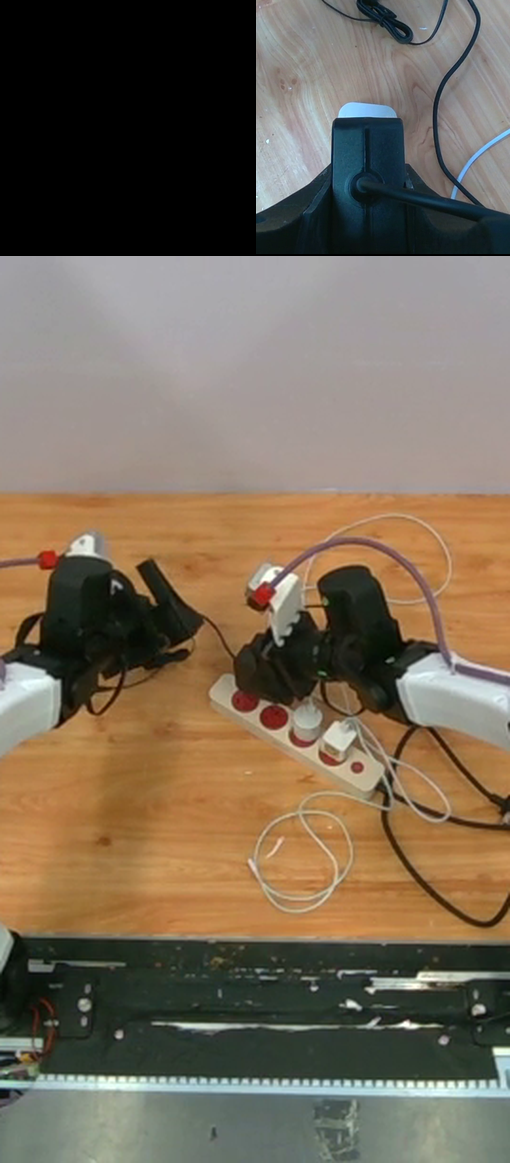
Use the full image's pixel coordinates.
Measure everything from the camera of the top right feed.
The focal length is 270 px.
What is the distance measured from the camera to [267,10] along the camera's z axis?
0.267 m

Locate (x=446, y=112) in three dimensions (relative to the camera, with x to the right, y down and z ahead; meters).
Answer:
(0.055, -0.012, 0.239)

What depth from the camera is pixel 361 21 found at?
0.261 meters

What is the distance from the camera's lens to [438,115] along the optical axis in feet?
0.783

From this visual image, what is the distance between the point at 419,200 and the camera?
0.084 m

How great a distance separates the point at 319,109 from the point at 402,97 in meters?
0.074

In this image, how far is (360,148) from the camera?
0.110 meters

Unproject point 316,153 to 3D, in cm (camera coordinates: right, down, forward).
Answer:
(-5.7, 2.2, 23.4)

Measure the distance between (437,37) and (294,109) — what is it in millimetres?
146

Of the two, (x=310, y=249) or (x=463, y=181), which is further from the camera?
(x=463, y=181)

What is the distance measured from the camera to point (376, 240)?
9.8 centimetres

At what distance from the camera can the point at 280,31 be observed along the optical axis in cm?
26.2

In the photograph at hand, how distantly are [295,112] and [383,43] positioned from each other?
0.102m

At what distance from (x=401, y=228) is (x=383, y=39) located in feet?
0.645

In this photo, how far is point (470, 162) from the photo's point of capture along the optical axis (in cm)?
22.7

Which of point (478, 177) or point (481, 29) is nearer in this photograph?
point (478, 177)

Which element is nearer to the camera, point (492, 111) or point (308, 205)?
point (308, 205)
